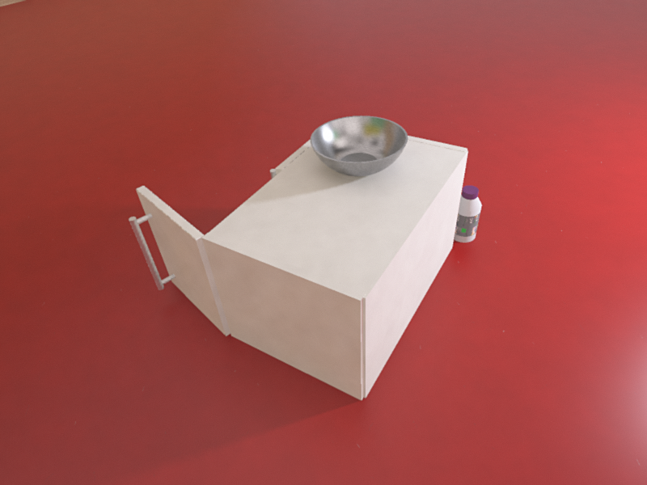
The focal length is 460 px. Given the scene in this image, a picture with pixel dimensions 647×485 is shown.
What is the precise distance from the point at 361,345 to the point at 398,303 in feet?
0.370

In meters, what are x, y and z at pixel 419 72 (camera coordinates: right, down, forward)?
(0.337, -0.598, 1.622)

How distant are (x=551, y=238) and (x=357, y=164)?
1.601 feet

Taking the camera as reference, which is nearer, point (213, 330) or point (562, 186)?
point (213, 330)

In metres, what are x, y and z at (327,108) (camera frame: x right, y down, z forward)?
(0.011, -0.418, 1.443)

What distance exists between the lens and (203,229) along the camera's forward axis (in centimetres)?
101.4

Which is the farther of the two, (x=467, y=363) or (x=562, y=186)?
(x=562, y=186)

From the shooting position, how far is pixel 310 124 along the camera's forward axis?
1.366 meters

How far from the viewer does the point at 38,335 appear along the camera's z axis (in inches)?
32.06

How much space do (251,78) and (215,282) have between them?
1.177 m

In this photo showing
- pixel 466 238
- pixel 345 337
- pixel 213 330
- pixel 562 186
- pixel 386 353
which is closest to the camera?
pixel 345 337

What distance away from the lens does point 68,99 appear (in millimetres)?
1626

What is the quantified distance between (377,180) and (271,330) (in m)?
0.285

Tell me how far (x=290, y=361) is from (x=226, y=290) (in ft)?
0.501

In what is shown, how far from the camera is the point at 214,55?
1886 mm

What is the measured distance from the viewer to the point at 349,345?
24.00 inches

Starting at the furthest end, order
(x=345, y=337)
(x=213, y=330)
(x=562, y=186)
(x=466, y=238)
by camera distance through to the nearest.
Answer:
(x=562, y=186)
(x=466, y=238)
(x=213, y=330)
(x=345, y=337)

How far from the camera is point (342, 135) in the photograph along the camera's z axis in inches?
31.33

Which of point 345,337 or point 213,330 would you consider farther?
point 213,330

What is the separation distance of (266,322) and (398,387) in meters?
0.222

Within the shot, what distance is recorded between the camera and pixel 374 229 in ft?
2.089

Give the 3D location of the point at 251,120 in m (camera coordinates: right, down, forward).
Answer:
(-0.219, -0.372, 1.409)

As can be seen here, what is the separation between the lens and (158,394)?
2.332 ft
